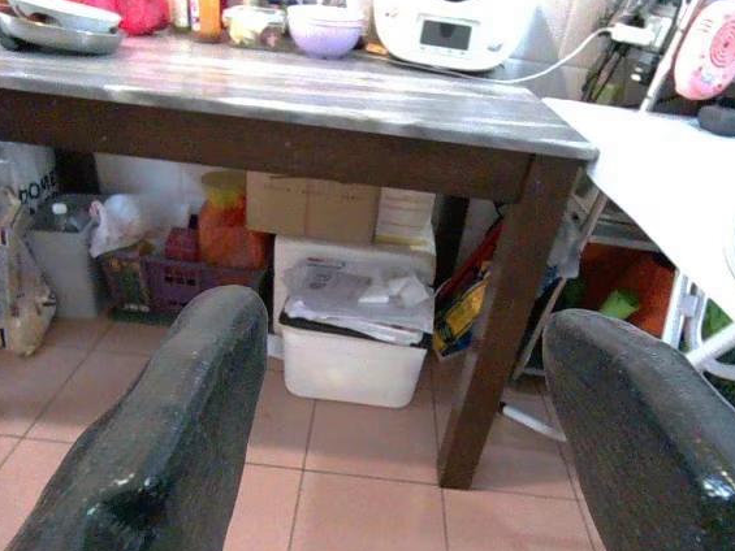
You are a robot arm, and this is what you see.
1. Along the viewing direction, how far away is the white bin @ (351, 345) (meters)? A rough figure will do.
1.07 m
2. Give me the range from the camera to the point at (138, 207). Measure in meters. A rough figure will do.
1.29 m
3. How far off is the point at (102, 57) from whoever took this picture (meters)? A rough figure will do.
0.77 m
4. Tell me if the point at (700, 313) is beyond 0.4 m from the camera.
yes
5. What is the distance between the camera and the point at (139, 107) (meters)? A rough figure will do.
0.66 m
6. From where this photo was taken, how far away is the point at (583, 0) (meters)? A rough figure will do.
1.19 m
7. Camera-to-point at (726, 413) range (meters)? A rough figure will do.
0.07 m
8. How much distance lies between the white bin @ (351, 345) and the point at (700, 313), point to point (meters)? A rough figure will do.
0.63 m
